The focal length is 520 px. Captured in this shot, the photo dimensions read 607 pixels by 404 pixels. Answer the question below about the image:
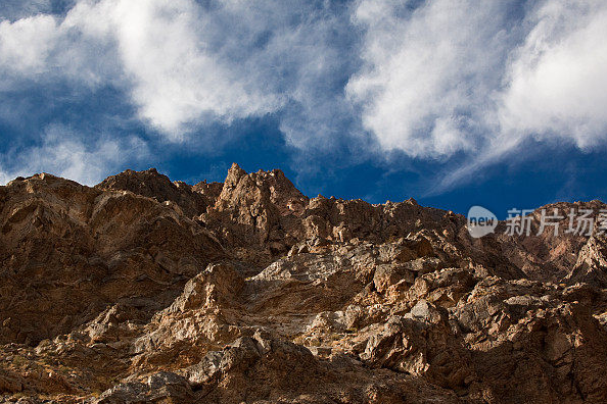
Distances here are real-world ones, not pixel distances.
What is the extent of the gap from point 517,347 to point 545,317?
215 centimetres

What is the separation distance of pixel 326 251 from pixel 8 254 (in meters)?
22.4

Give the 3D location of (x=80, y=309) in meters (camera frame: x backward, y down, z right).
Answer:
(-33.79, 7.20, -14.90)

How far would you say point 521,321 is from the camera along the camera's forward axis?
951 inches

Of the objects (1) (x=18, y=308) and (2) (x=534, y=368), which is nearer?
(2) (x=534, y=368)

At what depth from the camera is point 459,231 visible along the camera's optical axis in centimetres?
7676

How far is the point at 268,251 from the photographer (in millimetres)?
49976

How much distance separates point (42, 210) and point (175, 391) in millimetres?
24098

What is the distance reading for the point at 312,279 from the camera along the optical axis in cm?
3558

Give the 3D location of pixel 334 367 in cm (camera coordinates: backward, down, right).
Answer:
(-2110, 684, 127)

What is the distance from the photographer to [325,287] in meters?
34.7

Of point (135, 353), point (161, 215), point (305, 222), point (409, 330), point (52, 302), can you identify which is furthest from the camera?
point (305, 222)

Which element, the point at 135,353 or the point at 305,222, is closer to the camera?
the point at 135,353

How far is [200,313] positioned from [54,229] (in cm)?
1466

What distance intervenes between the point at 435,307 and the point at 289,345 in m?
7.79

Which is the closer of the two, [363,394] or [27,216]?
[363,394]

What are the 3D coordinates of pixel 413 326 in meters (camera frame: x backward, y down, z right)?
(-23.21, 5.63, 4.91)

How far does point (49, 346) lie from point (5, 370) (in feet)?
22.0

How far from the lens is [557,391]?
2216cm

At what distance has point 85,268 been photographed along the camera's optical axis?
3575 cm

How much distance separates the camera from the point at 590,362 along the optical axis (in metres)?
22.5

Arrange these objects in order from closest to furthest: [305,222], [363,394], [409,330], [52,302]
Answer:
[363,394], [409,330], [52,302], [305,222]

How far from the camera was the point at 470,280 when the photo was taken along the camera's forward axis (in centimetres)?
3053
